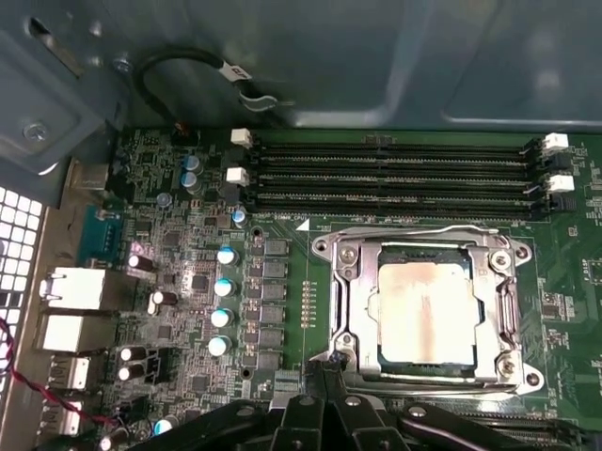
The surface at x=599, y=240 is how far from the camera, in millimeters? Depth: 175 millimeters.
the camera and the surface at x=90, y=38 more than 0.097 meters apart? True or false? true
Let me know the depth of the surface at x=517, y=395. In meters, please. 0.161 meters or so.
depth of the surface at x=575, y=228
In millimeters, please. Depth: 177 millimeters.
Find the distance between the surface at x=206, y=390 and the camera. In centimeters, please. The camera is 17.0 centimeters from the surface at x=206, y=390.
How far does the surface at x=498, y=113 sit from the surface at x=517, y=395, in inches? It's about 5.1 inches.
